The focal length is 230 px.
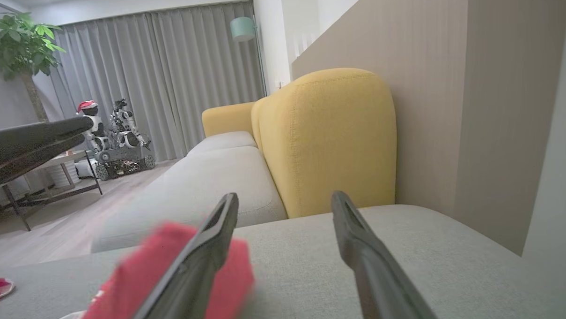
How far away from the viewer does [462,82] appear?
44.4cm

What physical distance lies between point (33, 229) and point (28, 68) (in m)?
2.086

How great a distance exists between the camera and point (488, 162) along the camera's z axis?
48.6 cm

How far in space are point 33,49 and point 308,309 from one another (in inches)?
150.99

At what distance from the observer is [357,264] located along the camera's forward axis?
2.98 inches

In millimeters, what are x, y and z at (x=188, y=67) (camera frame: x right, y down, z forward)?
(-1387, -1350, 3508)

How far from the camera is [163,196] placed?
2.502 ft

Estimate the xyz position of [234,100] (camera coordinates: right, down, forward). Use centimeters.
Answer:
(-75.5, -91.2, 370.2)

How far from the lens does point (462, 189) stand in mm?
489

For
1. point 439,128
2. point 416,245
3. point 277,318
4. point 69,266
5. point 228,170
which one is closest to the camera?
point 277,318

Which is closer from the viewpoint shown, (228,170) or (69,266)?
(69,266)

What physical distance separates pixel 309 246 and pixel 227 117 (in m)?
2.686

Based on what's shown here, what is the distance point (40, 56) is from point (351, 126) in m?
3.633

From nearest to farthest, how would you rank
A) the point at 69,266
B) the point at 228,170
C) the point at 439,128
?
the point at 69,266, the point at 439,128, the point at 228,170

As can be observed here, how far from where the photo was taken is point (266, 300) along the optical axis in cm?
26.5

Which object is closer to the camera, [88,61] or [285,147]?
[285,147]

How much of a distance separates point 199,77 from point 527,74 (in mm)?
3706

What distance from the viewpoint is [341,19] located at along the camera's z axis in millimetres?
900

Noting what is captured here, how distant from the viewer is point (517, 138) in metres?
0.488

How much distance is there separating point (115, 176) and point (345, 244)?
3549 mm

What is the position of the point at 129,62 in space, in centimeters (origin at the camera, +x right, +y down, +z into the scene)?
(-218.5, -137.8, 335.8)

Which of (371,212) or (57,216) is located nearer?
(371,212)

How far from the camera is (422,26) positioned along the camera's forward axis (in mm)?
524
